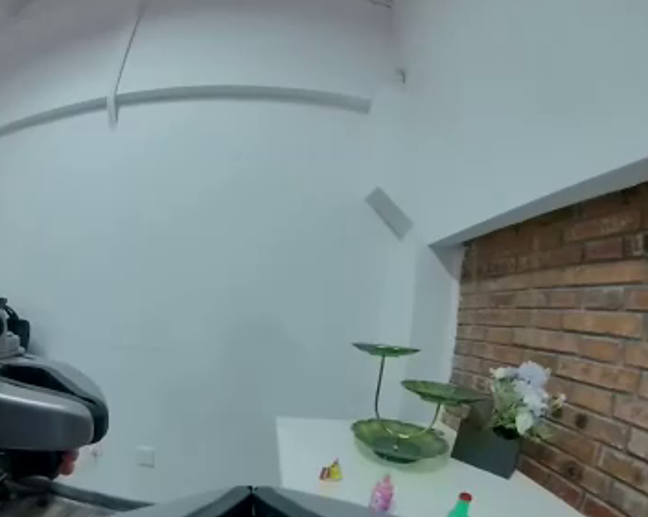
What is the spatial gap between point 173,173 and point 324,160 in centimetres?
66.9

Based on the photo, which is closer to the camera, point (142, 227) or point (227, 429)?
point (227, 429)

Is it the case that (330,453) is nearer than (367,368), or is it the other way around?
(330,453)

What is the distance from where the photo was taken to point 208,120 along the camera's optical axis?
4.105 feet

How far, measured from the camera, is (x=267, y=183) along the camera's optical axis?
1.233m

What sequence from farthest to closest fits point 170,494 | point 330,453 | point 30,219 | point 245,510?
point 30,219, point 170,494, point 330,453, point 245,510

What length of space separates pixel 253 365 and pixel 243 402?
0.165 metres

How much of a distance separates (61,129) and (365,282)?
1.740 metres

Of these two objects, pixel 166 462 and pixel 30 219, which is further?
pixel 30 219

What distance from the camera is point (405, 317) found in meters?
1.128

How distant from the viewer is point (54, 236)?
3.240 feet

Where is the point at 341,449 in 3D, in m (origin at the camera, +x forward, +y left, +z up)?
(0.581, -0.062, -0.456)

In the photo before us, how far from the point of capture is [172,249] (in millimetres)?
1087

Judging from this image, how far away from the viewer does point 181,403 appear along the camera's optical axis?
94.7 centimetres

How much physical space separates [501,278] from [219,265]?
1.048 meters

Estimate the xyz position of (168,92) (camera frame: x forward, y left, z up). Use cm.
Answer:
(122.7, 69.7, 86.4)

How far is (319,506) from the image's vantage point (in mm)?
71

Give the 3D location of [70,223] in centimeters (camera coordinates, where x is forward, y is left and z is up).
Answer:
(101.8, 114.8, 25.1)

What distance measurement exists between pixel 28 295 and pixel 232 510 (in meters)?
1.605

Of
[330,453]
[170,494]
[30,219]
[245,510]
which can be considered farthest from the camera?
[30,219]

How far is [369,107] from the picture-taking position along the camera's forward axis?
4.613 ft

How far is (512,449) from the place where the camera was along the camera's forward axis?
0.500 meters

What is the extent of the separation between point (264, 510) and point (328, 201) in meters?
1.245
